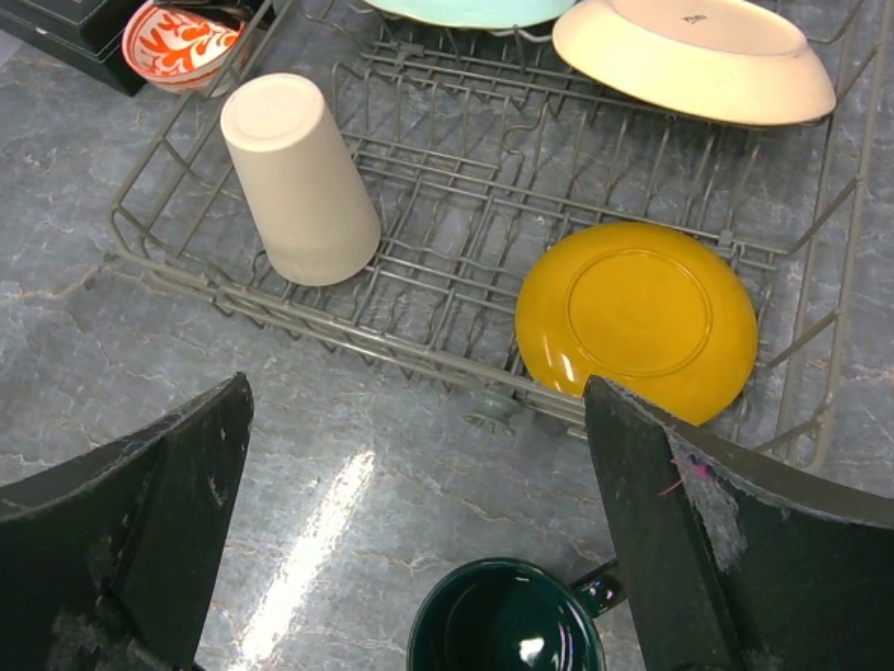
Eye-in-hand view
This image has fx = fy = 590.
1. How far back from the lens is the yellow plate located at (633,304)? Answer in a sentence.
The camera is 37.3 cm from the yellow plate located at (633,304).
2. Going 10 cm along the direction the fingers point: short of the tan plate located at (701,52) still? (Y/N)
Y
3. How big is the sideways gap from the hand to the tan plate located at (701,52), and which way? Tell me briefly.
Something like 17.2 cm to the right.
4. From the jaws, how far left or right is the yellow plate located at (633,304)? Tell me briefly.
13.5 cm to the right, approximately.
